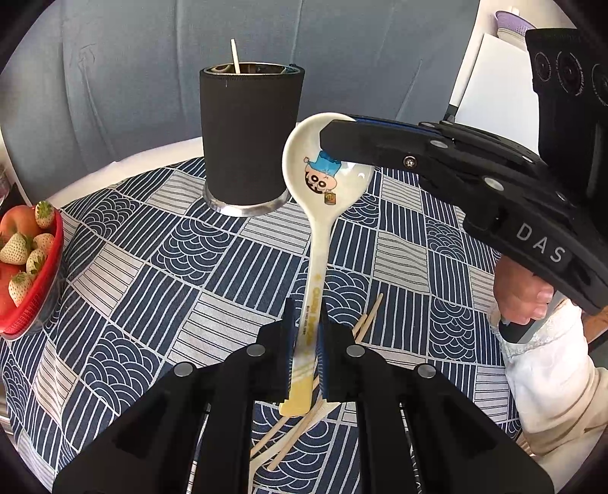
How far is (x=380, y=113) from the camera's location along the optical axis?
0.51 m

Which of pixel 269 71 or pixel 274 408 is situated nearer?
pixel 274 408

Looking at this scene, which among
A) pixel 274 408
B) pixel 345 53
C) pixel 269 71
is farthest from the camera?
pixel 345 53

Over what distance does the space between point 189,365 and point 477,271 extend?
0.36 meters

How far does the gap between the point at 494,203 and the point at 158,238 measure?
280 mm

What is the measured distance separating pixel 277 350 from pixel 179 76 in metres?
0.40

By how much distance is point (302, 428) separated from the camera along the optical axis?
134mm

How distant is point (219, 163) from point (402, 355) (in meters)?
0.26

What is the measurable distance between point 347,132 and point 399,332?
0.19 metres

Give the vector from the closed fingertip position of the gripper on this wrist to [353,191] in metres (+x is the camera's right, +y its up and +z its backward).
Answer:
(0.024, 0.061, 0.022)

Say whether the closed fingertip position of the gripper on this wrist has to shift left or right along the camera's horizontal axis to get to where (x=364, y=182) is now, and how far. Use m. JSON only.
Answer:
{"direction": "right", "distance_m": 0.030}

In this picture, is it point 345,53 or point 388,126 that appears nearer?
point 388,126

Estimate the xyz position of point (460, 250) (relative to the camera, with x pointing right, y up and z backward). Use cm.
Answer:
(23.3, -0.5, -29.0)

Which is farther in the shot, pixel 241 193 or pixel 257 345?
pixel 241 193

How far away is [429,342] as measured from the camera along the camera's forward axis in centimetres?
19.8

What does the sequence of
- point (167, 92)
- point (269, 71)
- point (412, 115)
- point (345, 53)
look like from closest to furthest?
point (269, 71) < point (167, 92) < point (345, 53) < point (412, 115)

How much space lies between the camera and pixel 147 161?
31.1 cm

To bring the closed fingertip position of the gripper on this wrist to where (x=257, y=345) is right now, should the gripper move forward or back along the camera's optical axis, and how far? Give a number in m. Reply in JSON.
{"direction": "back", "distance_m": 0.049}

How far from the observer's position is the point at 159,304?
0.18 meters

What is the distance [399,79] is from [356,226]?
0.46m

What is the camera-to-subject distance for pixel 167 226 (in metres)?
0.24

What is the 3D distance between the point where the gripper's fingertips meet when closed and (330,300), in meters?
0.09

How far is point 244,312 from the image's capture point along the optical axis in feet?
0.64

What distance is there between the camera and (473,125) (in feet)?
1.91

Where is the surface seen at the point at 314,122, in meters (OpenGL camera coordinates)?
(0.005, 0.053, -0.090)

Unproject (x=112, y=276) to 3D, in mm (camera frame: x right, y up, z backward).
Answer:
(-202, -31, -186)

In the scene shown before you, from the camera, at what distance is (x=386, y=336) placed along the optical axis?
7.78 inches
